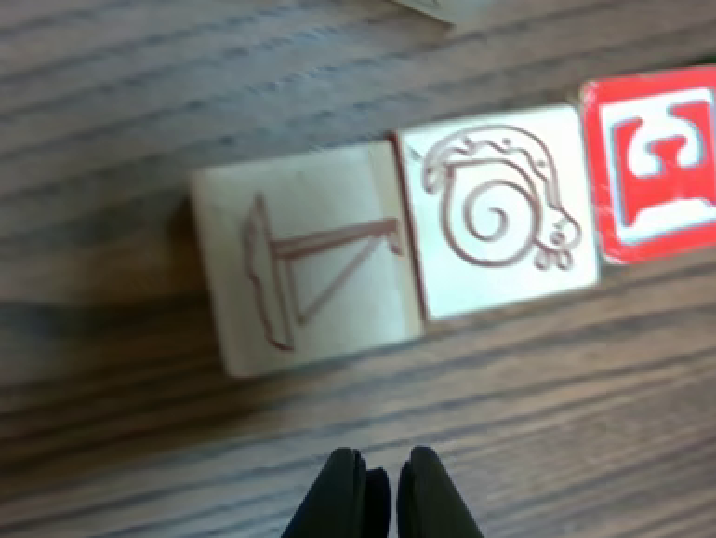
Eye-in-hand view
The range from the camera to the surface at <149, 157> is 110mm.
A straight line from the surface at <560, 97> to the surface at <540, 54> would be 10mm long.
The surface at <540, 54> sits 125mm from the camera.
